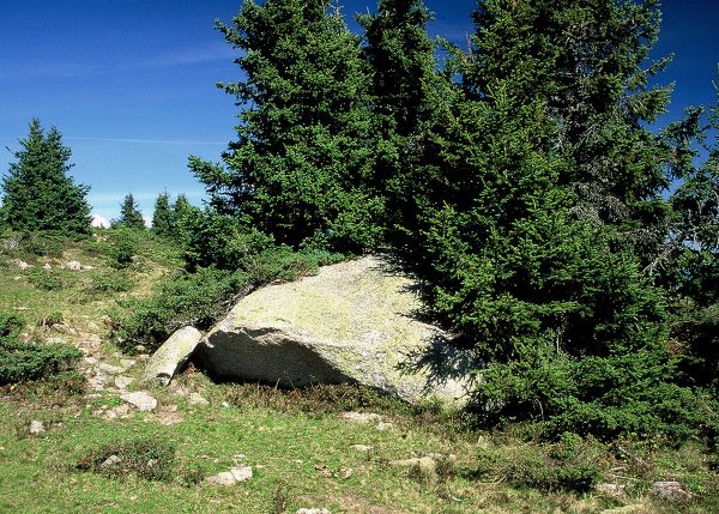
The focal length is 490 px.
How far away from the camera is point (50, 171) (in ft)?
126

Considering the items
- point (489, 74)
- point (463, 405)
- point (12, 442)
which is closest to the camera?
point (12, 442)

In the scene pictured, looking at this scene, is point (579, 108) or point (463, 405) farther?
point (579, 108)

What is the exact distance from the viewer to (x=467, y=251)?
47.0 feet

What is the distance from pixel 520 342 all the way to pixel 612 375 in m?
2.29

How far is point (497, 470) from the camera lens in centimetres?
1076

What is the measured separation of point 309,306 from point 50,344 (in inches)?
343

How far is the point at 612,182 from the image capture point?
17.5 m

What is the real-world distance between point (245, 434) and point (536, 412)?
25.0 feet

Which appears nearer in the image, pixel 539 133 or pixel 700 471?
pixel 700 471

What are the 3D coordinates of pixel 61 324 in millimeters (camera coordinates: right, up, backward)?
(-10968, -2472, -18047)

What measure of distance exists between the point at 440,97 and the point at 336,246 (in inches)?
274

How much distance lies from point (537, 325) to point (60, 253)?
31235mm

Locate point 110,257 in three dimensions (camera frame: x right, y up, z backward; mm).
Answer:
(-15384, 0, -30312)

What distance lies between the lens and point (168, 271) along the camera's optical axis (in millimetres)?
30750

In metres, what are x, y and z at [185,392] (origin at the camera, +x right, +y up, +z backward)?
(-5.36, -4.16, -15.06)

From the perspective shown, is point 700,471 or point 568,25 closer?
point 700,471

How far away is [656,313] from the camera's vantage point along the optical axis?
13250 millimetres

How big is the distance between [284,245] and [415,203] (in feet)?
17.4

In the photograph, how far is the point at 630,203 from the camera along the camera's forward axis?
56.7ft

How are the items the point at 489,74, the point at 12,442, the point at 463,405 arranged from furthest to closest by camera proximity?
the point at 489,74
the point at 463,405
the point at 12,442

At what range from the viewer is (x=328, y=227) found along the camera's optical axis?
19.8 m

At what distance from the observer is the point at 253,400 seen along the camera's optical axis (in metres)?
14.8
